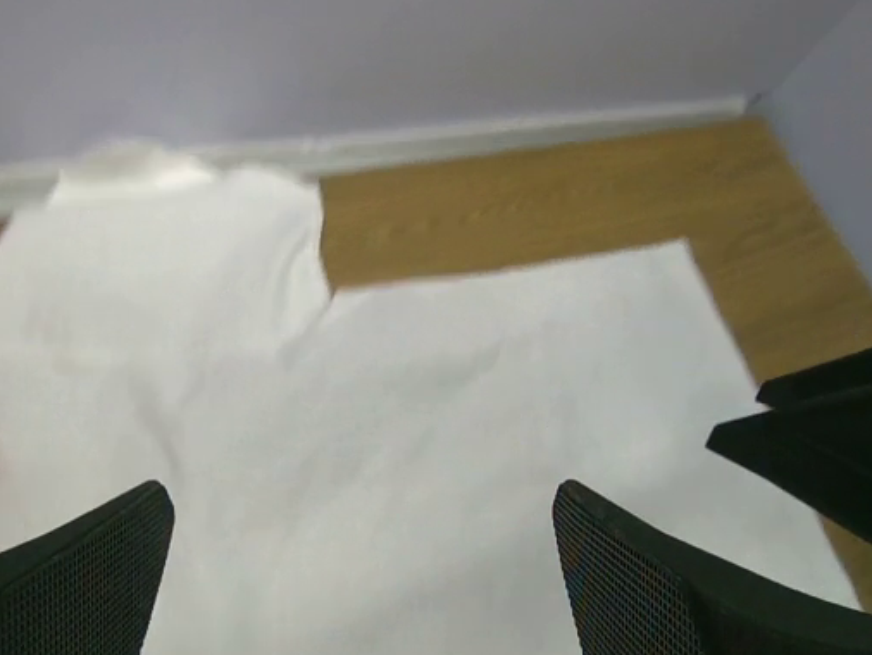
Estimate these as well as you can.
<question>fingertips to the white cloth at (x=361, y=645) under 100 mm? Format: JSON</question>
<answer>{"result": false}</answer>
